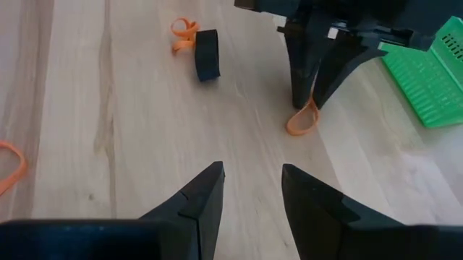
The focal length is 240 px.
In the photo, the green basket at (x=427, y=72) appears, relative to the orange strip at (x=18, y=173), more to the right.
In distance from the camera, the orange strip at (x=18, y=173) compared with the green basket at (x=427, y=72) is closer.
